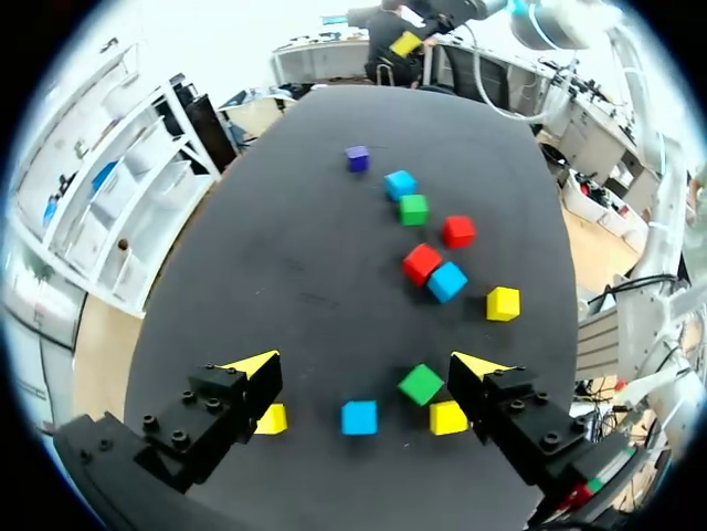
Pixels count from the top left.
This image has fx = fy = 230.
camera depth of the blue cube at (358, 416): 0.187m.
measured depth of pixel (452, 198): 0.330m.
more remote of pixel (381, 71) and pixel (303, 333): Pixel (381, 71).
pixel (517, 121) rearward offset from pixel (559, 325): 0.228m.
camera depth of pixel (554, 311): 0.239m.
pixel (400, 297) camera range: 0.268m.
range pixel (452, 198) to the blue cube at (358, 416): 0.320m.
